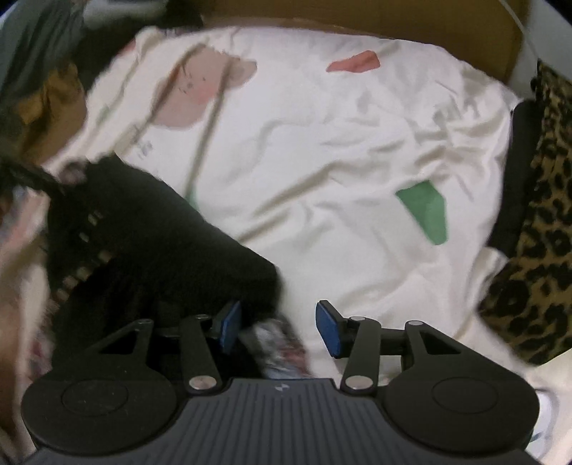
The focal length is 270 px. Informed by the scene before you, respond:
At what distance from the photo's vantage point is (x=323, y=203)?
0.211 meters

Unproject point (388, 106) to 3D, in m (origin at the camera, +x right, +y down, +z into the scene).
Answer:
(0.111, -0.146, 0.238)

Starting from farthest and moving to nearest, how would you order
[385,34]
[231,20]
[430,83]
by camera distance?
[231,20], [385,34], [430,83]

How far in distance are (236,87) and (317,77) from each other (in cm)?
10.8

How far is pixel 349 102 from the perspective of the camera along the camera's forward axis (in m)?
0.251

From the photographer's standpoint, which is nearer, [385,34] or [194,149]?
[194,149]

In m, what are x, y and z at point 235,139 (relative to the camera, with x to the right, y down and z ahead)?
(-0.052, -0.111, 0.262)

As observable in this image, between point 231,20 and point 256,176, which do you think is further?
point 231,20

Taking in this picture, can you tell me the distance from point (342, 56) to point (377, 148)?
19.0 centimetres

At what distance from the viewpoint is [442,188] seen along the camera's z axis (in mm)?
189

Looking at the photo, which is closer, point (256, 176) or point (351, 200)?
point (351, 200)

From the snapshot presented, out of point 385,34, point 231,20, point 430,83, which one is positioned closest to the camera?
point 430,83

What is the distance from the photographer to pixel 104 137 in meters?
0.337

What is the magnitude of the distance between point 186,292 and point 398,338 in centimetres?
12.3

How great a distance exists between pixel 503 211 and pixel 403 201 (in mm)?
92

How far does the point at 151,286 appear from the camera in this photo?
16.0 cm

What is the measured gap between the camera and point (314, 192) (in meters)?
0.217

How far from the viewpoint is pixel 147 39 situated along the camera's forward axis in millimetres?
427

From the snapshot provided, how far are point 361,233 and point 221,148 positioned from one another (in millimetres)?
169

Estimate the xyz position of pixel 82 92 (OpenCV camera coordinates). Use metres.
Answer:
(-0.499, -0.378, 0.432)

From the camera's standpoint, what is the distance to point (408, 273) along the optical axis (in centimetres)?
17.6

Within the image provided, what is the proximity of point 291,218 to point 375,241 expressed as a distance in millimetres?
69

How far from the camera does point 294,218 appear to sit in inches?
8.39
